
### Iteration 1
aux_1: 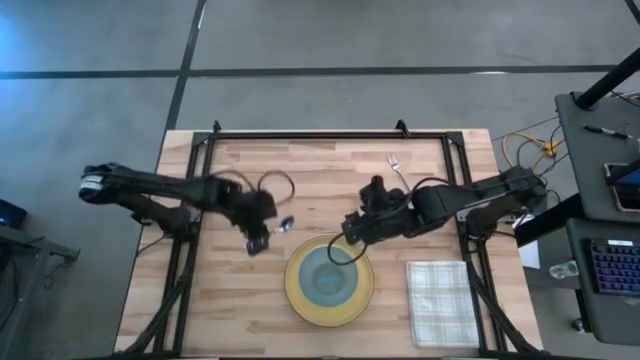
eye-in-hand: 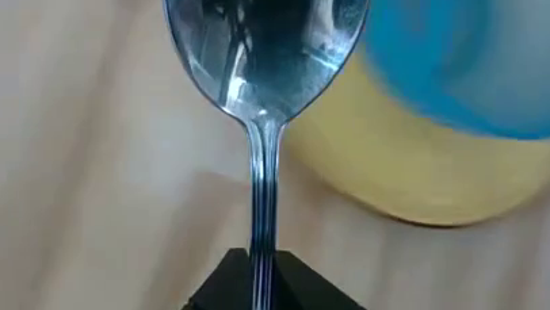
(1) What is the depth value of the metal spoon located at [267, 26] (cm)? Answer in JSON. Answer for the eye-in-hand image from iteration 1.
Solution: {"result_cm": 9.5}

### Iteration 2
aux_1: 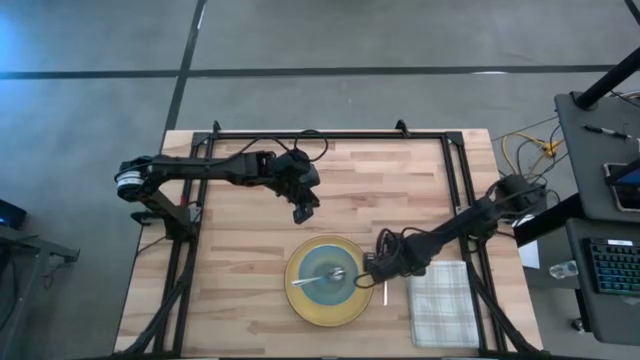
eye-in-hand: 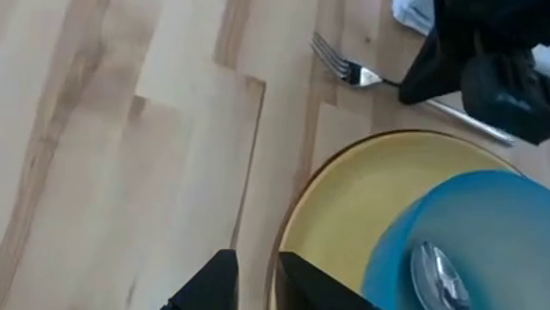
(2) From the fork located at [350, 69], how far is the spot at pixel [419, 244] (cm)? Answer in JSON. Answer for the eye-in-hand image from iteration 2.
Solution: {"result_cm": 15.2}
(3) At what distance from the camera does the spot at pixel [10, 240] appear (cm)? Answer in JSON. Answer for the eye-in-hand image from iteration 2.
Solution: {"result_cm": 23.2}
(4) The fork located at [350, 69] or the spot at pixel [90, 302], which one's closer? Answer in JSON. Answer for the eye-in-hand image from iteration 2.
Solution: {"result": "spot at pixel [90, 302]"}
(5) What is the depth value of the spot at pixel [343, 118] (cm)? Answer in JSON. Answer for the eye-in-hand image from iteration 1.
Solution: {"result_cm": 26.1}
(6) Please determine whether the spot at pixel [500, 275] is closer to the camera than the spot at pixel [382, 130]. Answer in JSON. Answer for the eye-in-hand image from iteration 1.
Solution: {"result": false}
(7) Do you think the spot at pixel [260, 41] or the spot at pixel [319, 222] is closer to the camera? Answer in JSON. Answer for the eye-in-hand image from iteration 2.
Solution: {"result": "spot at pixel [319, 222]"}
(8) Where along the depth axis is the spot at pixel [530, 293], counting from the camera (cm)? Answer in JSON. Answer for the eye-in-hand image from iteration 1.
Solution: {"result_cm": 34.3}
